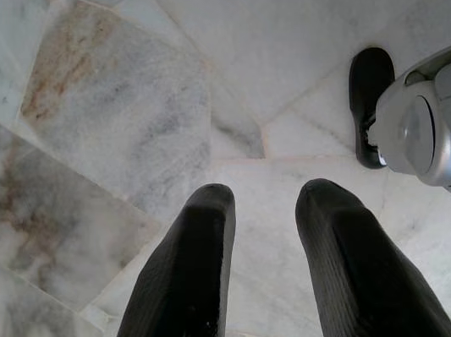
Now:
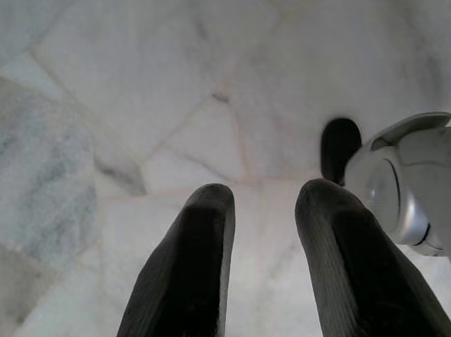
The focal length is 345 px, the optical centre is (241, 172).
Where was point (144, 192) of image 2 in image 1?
[262, 156]
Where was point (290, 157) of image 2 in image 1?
hidden
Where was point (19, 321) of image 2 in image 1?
[121, 265]
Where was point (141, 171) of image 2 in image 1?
[262, 134]
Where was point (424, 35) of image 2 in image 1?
out of view
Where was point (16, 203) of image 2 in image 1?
[125, 152]
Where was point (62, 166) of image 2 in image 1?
[176, 119]
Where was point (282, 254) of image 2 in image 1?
[400, 233]
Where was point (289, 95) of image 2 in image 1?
hidden
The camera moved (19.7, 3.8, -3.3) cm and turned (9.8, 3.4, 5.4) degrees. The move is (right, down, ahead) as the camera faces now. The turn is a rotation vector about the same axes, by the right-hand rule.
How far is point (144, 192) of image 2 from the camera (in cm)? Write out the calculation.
Same point in image 1: (262, 156)
Lens distortion: small
Corrected for the turn = (262, 156) rotated by (-9.8, -3.4, -5.4) degrees = (243, 214)
Parallax in x = 243 - 144 = 99 px
Pixels from centre = 243 - 241 = 2 px
Depth = (focal length * move right - pixels from centre * move ahead) / parallax = (345 * 19.7 - 2 * (-3.3)) / 99 = (6796.5 - (-6.6)) / 99 = 6803.1 / 99 = 68.7 cm
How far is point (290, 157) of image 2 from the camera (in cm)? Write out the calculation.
Same point in image 1: hidden, so can't triangulate
Depth: about 65.0 cm
